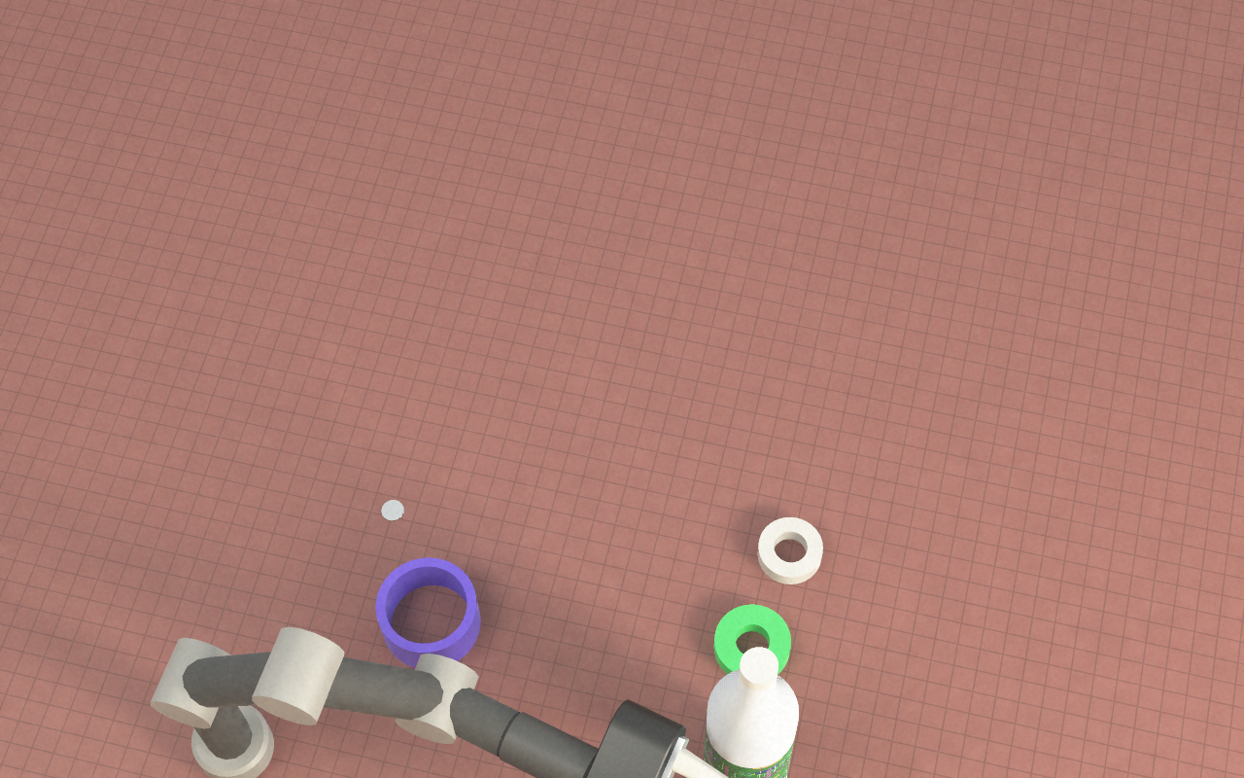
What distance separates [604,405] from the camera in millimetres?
1989

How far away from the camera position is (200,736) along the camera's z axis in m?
1.756

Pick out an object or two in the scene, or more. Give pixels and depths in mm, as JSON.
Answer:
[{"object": "bottle", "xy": [751, 720], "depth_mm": 1605}]

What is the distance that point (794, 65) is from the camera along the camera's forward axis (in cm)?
217.3

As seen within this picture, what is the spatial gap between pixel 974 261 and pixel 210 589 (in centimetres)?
83.8

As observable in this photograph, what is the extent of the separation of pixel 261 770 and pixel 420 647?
182 mm

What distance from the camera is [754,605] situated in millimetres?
1870

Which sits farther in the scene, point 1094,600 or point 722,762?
point 1094,600

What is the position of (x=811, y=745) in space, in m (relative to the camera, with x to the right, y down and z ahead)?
(0.173, 0.327, 1.827)

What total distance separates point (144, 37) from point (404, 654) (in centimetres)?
80.1

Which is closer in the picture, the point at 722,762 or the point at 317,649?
the point at 317,649

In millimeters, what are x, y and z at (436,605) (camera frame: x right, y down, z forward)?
(-176, 206, 1895)

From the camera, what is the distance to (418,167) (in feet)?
6.957

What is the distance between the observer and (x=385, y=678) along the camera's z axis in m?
1.595

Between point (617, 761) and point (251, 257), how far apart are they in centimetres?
74.6

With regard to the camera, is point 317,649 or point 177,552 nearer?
point 317,649

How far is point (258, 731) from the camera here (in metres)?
1.805

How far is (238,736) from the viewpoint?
176.3 cm
